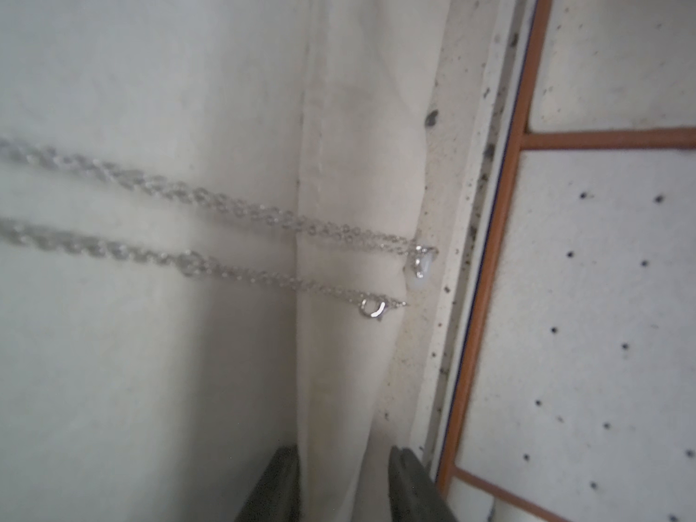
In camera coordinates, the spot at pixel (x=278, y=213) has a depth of 7.7 cm.
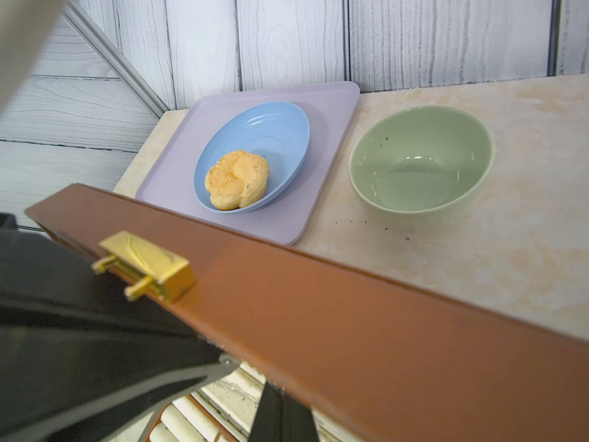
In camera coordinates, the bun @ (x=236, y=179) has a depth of 33.3 cm.
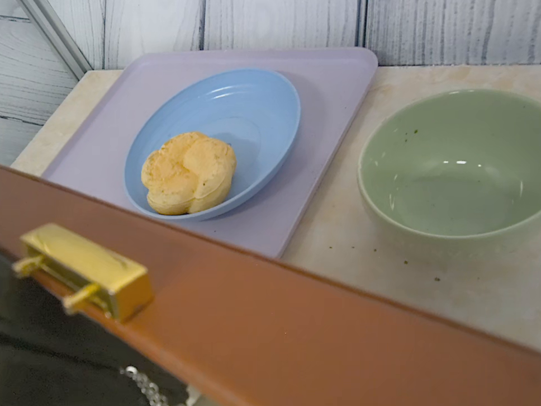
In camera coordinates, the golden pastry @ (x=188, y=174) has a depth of 33.8 cm.
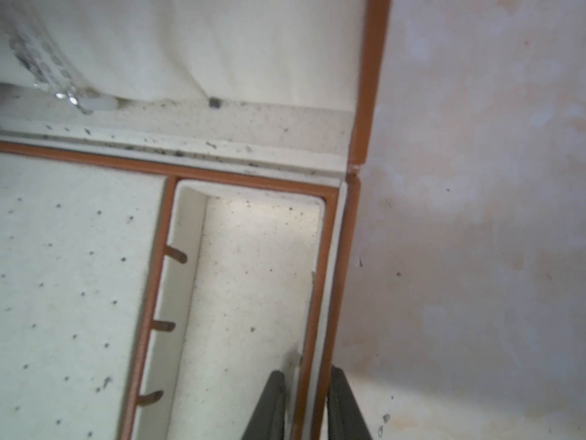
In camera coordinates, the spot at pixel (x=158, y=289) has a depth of 8.9 cm.
